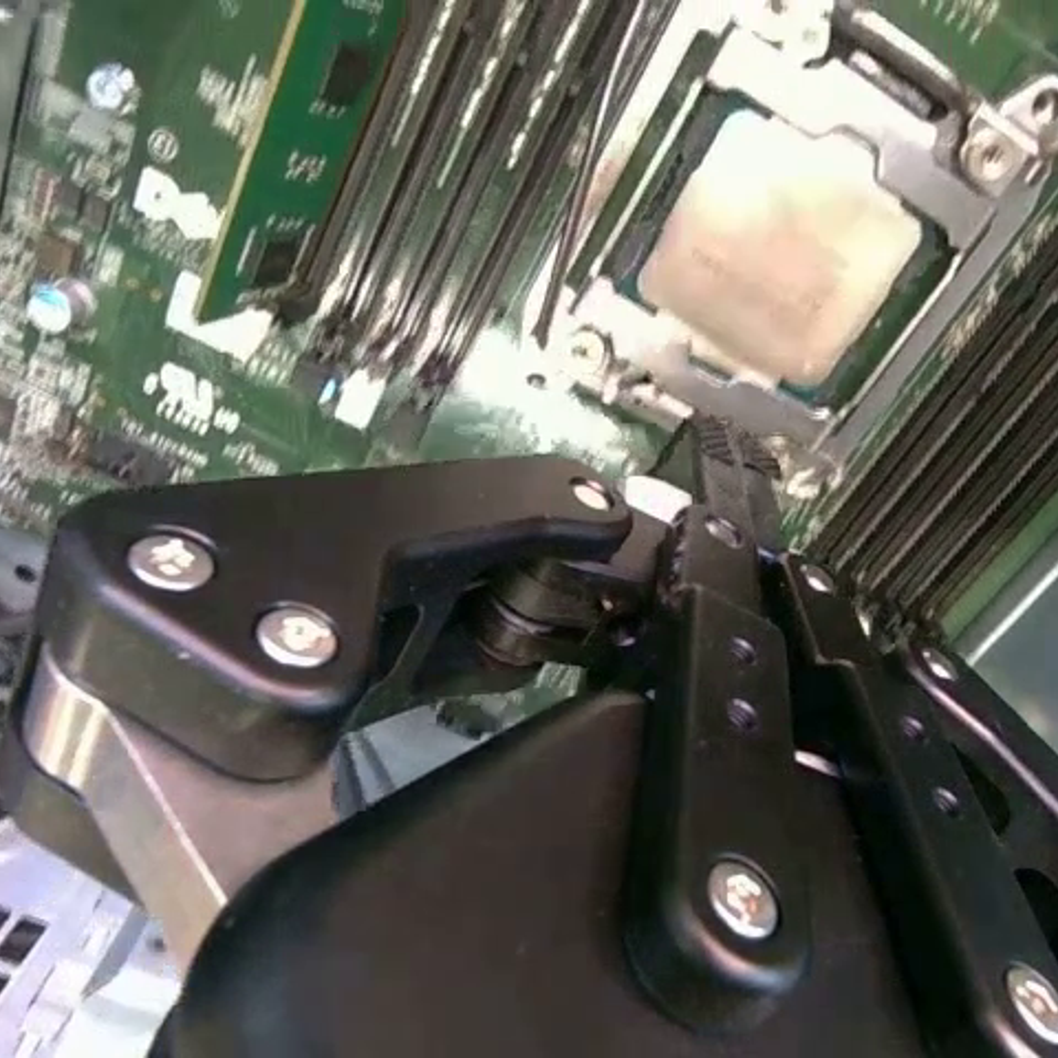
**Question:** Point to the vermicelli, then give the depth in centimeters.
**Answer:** not in frame

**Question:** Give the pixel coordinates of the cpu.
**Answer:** (787, 232)

